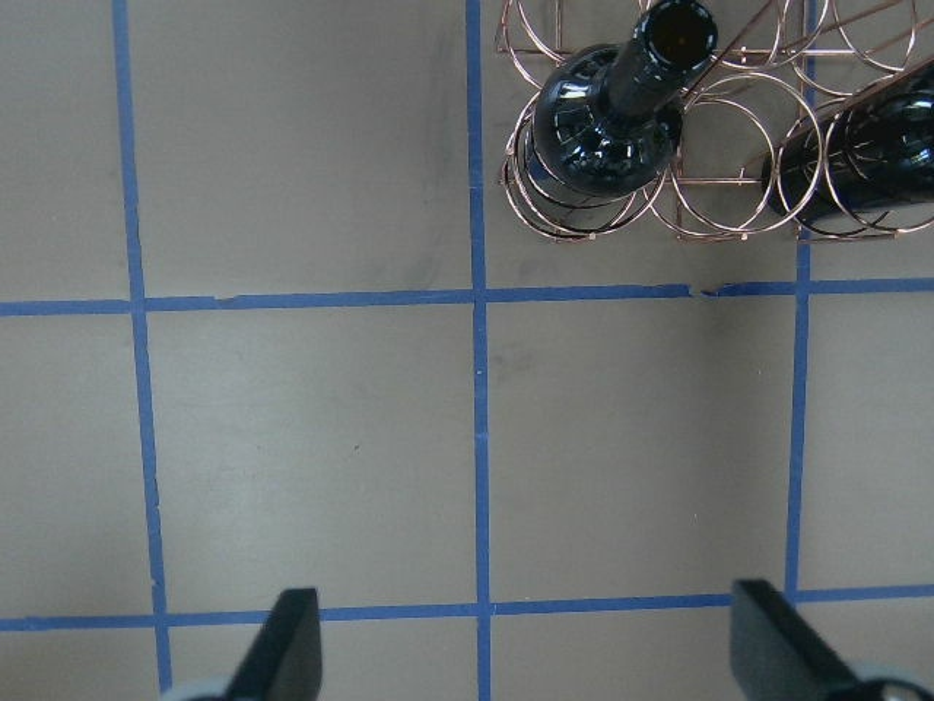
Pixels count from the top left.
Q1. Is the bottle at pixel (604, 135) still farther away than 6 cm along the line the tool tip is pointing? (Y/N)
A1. Y

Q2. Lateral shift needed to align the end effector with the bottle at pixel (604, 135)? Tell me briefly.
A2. Something like 4.7 cm to the right.

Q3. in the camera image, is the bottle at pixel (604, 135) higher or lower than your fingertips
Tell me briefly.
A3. The bottle at pixel (604, 135) is higher in the camera image.

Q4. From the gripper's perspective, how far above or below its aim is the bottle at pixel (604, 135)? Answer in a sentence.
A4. Offset is 14.1 cm up.

